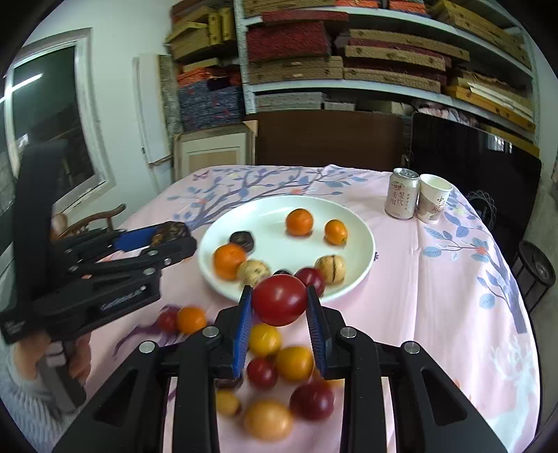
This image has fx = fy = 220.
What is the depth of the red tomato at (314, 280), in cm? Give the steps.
Actual span ≈ 3.5 cm
Endpoints: (301, 268), (324, 289)
Apparent span = √((324 - 301)² + (289 - 268)²) = 31 px
Distance from the camera = focal length · actual span / apparent span = 220 · 3.5 / 31 = 24.8 cm
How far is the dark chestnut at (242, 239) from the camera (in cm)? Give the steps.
Actual span ≈ 4.0 cm
Endpoints: (232, 233), (254, 246)
Apparent span = √((254 - 232)² + (246 - 233)²) = 26 px
Distance from the camera = focal length · actual span / apparent span = 220 · 4.0 / 26 = 33.8 cm
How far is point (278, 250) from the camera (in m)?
0.334
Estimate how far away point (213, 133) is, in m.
1.219
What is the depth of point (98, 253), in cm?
13.7
